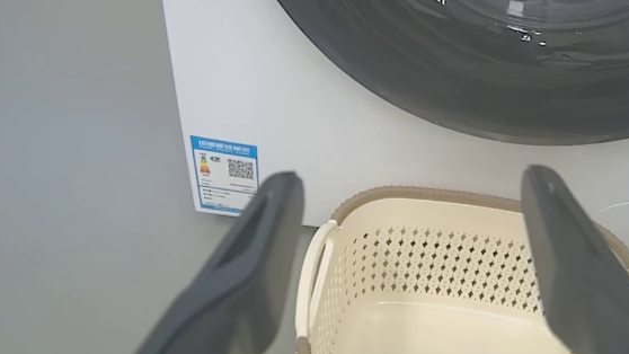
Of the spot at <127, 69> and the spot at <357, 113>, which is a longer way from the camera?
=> spot at <127, 69>
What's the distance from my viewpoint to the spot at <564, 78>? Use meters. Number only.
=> 0.401
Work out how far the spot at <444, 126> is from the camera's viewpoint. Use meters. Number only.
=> 0.466
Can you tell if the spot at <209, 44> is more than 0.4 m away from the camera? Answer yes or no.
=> yes
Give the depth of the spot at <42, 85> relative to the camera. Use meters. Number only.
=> 0.822
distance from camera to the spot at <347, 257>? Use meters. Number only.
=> 0.544
